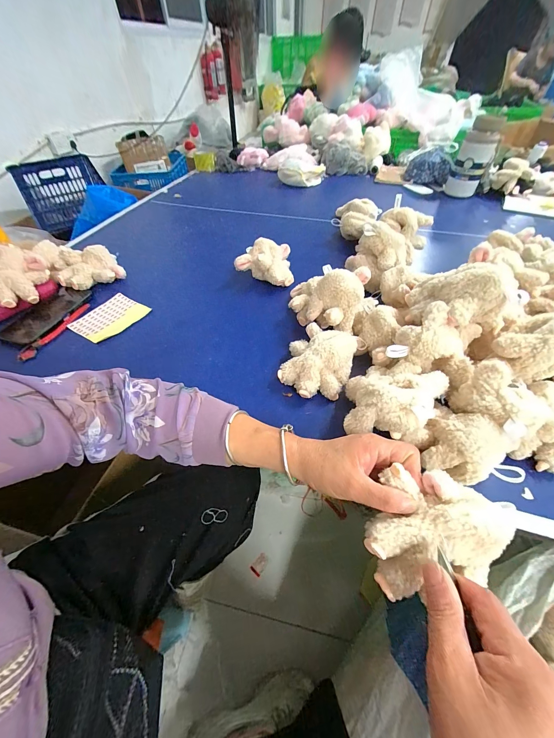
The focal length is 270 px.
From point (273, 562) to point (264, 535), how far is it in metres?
0.066

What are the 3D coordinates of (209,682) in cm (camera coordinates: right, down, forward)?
(-14.4, 66.8, 57.8)

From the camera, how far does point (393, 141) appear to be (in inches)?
45.81

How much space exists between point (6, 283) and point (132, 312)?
20.5 centimetres

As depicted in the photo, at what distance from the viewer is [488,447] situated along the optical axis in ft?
0.895

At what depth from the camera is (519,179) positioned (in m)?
0.867

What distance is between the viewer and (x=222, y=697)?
0.557m

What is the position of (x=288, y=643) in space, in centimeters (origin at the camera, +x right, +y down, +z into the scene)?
(2.5, 62.5, 61.5)

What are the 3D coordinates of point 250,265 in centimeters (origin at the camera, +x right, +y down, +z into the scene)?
(-5.6, -22.1, 57.8)

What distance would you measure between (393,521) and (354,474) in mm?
50

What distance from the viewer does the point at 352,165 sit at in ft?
3.585

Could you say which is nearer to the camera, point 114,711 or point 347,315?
point 114,711

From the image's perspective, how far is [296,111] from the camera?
124.8cm

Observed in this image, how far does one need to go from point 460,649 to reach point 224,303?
55.7 cm

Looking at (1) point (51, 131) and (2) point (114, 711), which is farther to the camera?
(1) point (51, 131)

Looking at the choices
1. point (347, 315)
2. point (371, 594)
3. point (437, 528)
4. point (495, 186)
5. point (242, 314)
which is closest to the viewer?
point (437, 528)

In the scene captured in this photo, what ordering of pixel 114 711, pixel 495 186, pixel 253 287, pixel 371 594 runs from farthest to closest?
1. pixel 495 186
2. pixel 371 594
3. pixel 253 287
4. pixel 114 711

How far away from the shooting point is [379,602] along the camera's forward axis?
0.623 m

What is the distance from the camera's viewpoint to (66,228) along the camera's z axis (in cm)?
125.2

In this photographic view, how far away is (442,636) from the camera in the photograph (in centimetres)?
17.9

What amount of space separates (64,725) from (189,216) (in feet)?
3.238

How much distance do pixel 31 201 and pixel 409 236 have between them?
153.3 cm
